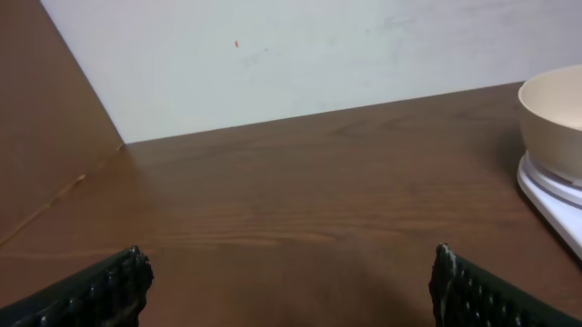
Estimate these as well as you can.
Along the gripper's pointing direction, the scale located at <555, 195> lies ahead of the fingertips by 147 mm.
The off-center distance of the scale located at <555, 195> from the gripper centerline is 230 mm to the right.
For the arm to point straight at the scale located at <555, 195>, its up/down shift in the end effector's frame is 65 mm down.
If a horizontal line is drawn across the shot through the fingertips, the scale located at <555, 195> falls above it.
